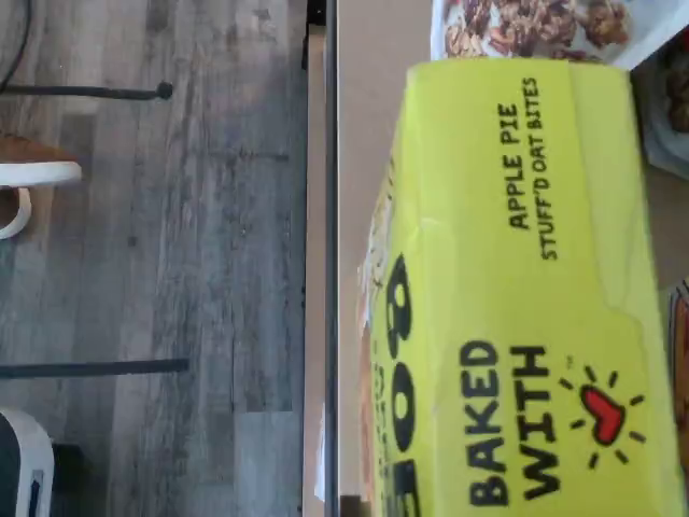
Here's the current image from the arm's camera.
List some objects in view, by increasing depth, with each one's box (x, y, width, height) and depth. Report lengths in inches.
granola bag: [431, 0, 258, 70]; 8.1 in
granola bag: [634, 30, 55, 149]; 11.4 in
black and white device: [0, 408, 55, 109]; 24.7 in
brown shoe: [0, 132, 82, 55]; 34.1 in
black metal rod: [0, 359, 189, 20]; 38.4 in
brown shoe: [0, 187, 32, 53]; 38.9 in
black metal rod: [4, 82, 169, 19]; 43.9 in

